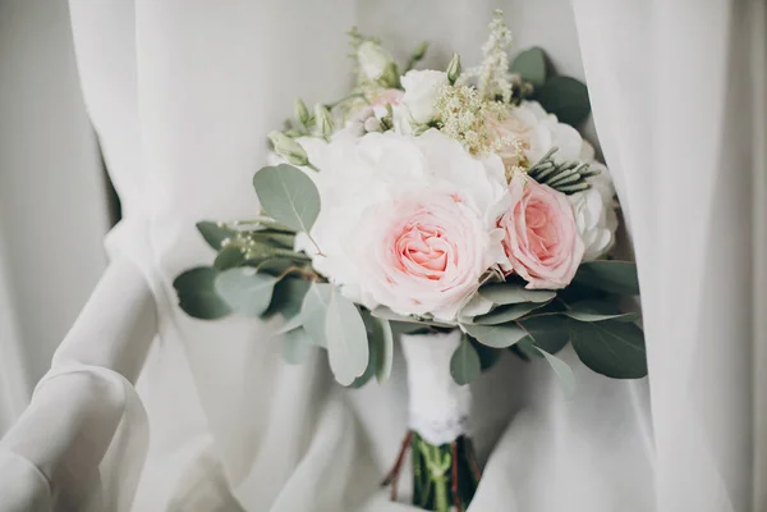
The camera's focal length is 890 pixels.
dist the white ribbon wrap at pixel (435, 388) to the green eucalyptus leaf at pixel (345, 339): 5 in.
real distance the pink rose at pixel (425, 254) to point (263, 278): 7 in.
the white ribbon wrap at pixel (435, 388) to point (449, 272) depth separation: 6 in.
